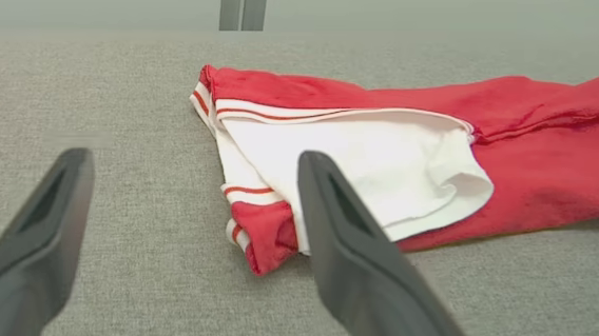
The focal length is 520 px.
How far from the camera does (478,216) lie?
310 mm

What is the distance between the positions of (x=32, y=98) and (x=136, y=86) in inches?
3.24

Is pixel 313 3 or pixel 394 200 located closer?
pixel 394 200

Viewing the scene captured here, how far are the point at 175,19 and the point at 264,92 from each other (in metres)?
0.532

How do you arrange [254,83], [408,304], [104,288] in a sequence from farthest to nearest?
[254,83], [104,288], [408,304]

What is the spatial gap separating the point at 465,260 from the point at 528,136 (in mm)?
119

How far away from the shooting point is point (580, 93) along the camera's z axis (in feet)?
1.353

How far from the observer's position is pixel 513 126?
376mm

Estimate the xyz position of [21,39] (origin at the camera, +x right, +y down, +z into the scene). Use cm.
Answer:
(-27.2, -12.8, 46.0)

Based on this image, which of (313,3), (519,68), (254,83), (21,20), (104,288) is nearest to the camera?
(104,288)

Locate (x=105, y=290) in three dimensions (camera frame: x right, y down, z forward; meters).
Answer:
(-0.093, 0.060, 0.241)

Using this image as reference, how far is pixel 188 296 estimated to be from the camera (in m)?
0.250

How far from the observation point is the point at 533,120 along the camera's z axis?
1.251 ft

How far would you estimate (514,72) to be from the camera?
20.64 inches

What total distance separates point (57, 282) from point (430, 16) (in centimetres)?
95.8

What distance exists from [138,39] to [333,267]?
17.94 inches

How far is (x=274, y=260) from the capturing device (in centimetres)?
25.6

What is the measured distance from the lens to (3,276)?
6.6 centimetres

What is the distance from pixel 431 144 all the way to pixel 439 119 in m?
0.019

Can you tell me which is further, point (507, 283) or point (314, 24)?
point (314, 24)

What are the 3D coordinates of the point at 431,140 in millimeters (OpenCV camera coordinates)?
(78, -17, 337)

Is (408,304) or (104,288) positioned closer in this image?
(408,304)

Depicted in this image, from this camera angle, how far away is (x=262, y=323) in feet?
0.815
